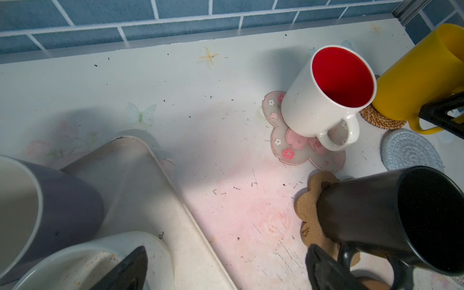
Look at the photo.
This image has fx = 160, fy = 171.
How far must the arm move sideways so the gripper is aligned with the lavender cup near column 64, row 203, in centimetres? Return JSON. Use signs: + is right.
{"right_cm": -13.7}

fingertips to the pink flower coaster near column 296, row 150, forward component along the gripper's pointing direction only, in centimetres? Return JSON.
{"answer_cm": 16.2}

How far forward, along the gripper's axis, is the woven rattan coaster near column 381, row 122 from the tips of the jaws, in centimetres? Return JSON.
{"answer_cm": 21.0}

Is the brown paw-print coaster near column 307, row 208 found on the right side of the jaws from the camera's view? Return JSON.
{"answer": true}

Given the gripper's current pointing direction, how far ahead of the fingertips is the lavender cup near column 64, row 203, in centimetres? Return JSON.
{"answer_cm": 4.2}

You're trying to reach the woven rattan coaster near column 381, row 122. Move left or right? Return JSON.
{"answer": "right"}

